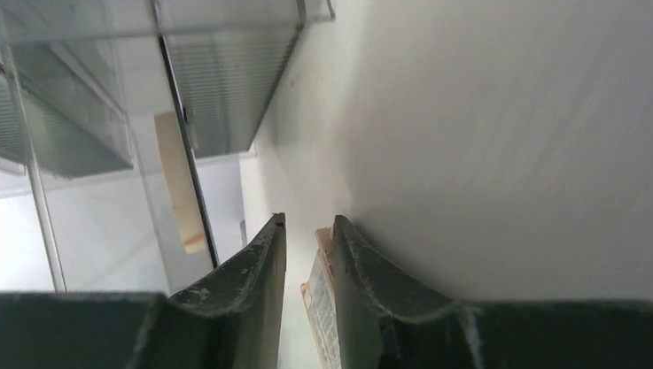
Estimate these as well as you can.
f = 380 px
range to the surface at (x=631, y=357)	32mm
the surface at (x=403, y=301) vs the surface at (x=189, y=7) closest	the surface at (x=403, y=301)
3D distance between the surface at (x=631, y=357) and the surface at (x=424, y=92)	57mm
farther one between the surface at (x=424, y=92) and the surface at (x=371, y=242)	the surface at (x=371, y=242)
